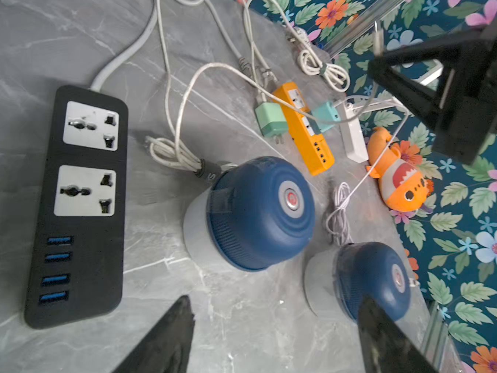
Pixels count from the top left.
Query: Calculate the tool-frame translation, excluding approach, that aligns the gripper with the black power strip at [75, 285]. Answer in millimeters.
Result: Shift 129 mm left and 44 mm down.
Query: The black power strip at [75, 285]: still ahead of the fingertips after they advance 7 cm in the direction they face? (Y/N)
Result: N
